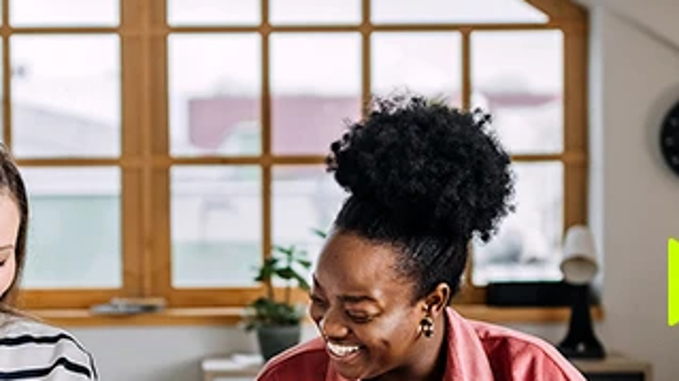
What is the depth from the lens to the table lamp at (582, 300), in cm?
502.3
